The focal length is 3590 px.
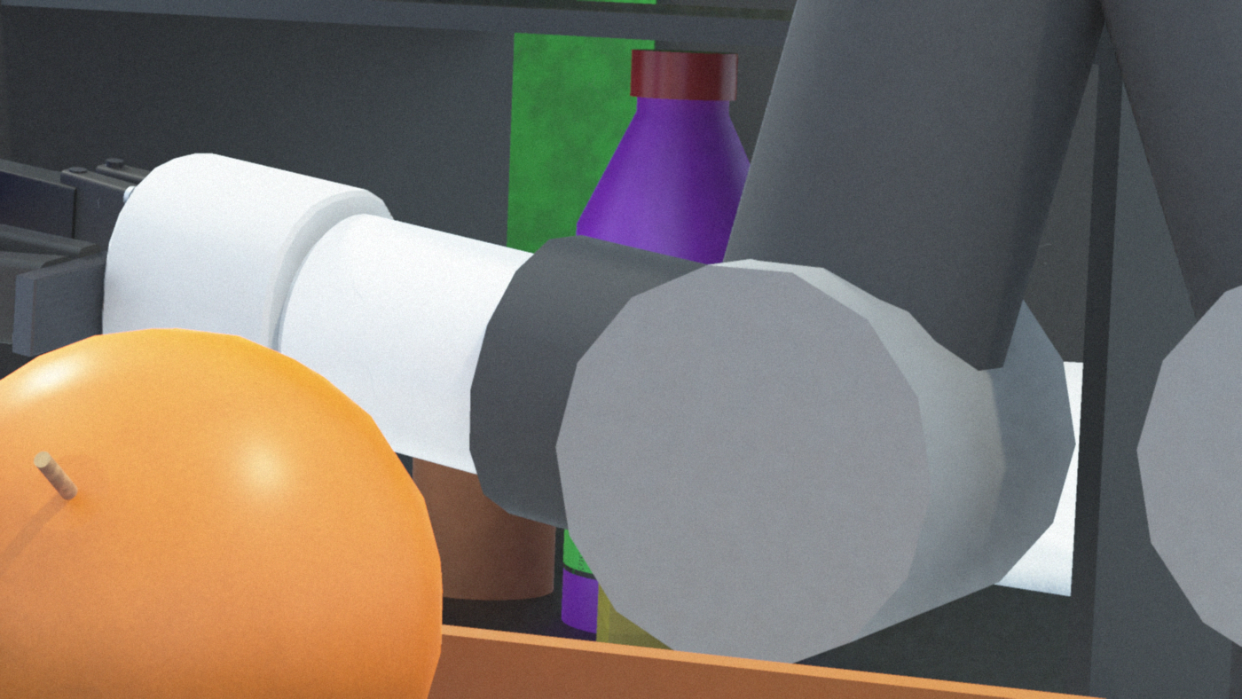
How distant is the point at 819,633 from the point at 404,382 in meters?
0.12

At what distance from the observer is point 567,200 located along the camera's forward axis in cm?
186.8

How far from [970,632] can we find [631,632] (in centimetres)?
14.0

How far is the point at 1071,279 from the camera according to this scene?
183.8 centimetres

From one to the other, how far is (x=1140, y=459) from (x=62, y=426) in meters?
0.27

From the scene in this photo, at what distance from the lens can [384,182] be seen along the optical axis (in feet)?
3.84

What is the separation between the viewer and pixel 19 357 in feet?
3.44

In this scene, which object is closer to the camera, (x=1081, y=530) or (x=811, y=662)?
(x=1081, y=530)

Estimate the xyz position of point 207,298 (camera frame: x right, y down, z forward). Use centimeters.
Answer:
(-9.3, -1.2, 81.0)

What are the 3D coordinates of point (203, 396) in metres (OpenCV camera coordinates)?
(-0.060, 0.007, 0.516)

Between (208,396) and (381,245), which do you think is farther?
(381,245)

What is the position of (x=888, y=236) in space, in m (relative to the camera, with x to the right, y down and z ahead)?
(0.055, -0.023, 0.732)

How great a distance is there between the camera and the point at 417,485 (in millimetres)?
1058

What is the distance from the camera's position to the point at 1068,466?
793 mm

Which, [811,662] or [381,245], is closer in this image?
[381,245]

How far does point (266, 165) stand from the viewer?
1.13 metres

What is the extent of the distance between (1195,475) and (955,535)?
0.06 m

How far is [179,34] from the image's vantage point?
109.0cm

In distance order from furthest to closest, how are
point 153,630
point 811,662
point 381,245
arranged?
1. point 811,662
2. point 381,245
3. point 153,630

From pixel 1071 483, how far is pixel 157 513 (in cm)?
92.2

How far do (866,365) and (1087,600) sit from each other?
133 mm

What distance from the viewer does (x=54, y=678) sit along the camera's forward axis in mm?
501

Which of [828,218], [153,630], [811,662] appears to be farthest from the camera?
[811,662]
